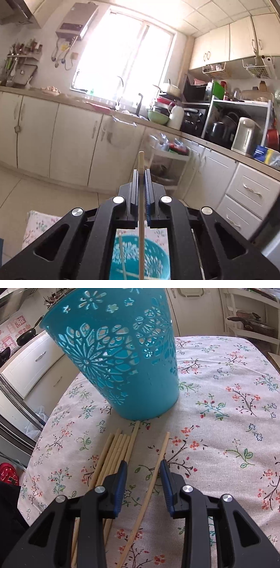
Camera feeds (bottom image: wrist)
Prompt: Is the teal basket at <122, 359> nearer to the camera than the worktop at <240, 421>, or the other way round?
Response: The teal basket

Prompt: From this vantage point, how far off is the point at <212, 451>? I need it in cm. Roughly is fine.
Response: Roughly 12 cm

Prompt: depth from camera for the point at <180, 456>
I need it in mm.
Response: Roughly 125 mm

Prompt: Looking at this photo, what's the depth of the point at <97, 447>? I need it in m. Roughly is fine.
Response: Roughly 0.17 m

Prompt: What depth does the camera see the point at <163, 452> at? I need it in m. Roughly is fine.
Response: Roughly 0.13 m

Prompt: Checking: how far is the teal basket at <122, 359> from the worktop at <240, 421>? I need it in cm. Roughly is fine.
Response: Roughly 14 cm

